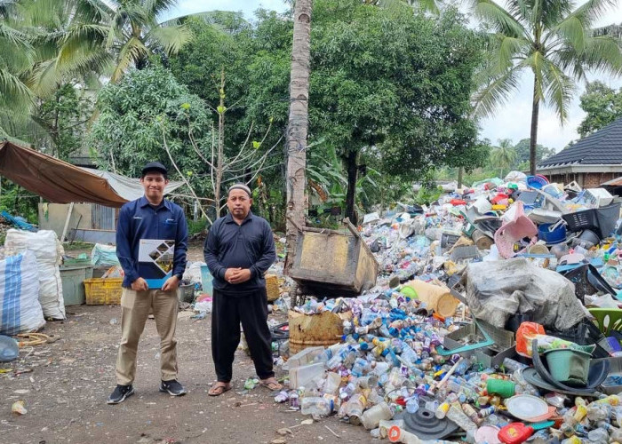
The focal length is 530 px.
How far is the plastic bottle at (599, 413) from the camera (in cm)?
346.9
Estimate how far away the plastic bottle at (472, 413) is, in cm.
369.7
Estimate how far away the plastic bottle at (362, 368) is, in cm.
441.0
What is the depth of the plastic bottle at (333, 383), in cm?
425.8
